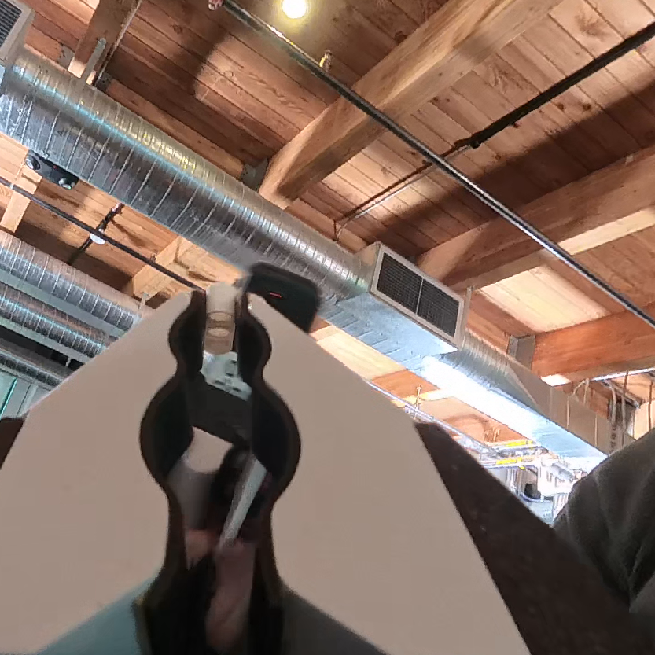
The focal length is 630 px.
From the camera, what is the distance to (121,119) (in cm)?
285.7

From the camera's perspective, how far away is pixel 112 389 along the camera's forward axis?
96 mm

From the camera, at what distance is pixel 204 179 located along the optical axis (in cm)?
308.4

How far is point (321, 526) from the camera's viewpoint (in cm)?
7.8

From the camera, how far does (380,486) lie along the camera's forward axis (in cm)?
8.6

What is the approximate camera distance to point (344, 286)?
3543 mm

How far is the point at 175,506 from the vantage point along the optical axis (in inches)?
3.06

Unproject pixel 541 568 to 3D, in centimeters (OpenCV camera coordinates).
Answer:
(2.3, 2.8, 7.8)

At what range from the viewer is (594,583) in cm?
7.7

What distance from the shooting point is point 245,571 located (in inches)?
5.62
